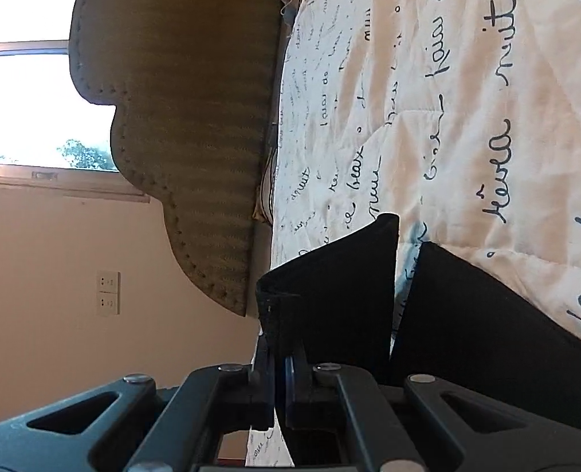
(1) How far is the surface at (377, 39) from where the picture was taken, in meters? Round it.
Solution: Around 0.28 m.
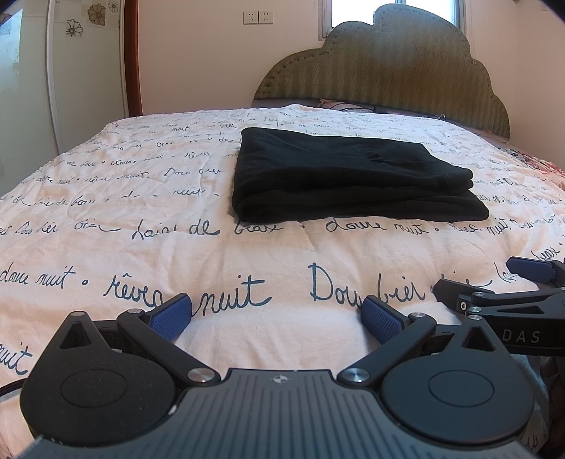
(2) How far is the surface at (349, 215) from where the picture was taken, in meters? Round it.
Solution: Around 0.22 m.
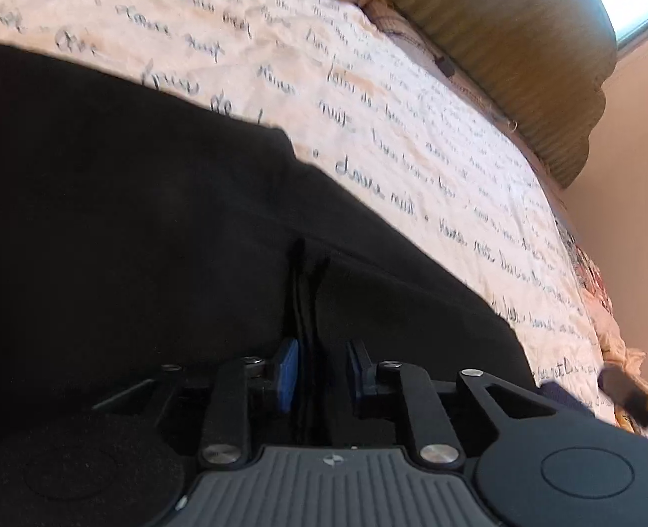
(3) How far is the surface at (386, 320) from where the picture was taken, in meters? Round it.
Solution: Around 0.19 m.
